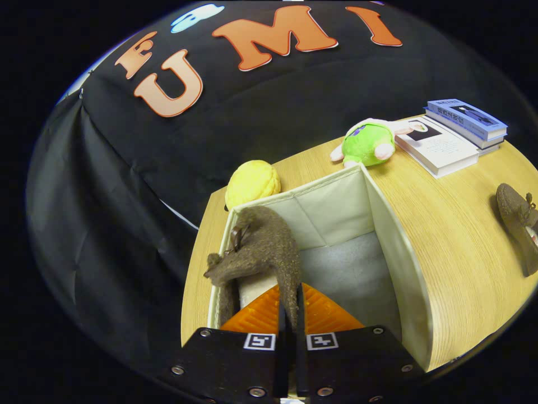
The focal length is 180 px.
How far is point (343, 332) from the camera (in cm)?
6.3
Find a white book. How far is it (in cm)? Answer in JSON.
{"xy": [437, 145], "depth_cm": 32.1}
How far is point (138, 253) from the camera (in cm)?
58.8
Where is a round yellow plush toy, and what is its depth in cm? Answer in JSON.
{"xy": [252, 182], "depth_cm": 43.7}
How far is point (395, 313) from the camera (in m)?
0.190
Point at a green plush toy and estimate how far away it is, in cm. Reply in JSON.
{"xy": [370, 143], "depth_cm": 33.3}
